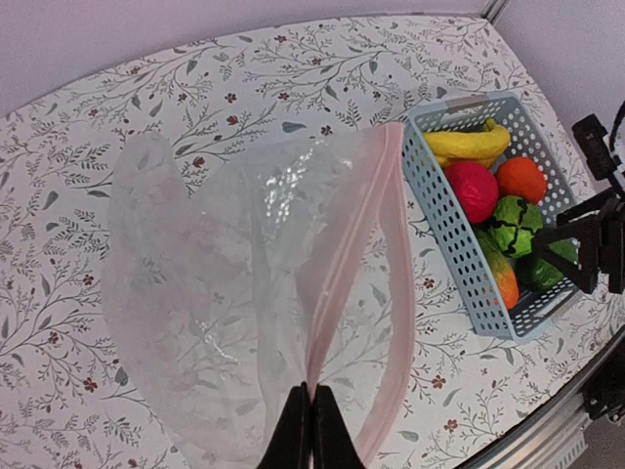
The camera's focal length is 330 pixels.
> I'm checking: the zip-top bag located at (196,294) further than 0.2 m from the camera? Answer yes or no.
yes
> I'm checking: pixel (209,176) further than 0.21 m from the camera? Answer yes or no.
yes
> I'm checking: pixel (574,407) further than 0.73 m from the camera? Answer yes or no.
no
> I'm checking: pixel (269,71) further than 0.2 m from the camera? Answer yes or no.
yes
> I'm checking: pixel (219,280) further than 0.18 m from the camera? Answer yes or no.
yes
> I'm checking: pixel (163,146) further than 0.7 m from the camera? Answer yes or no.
no
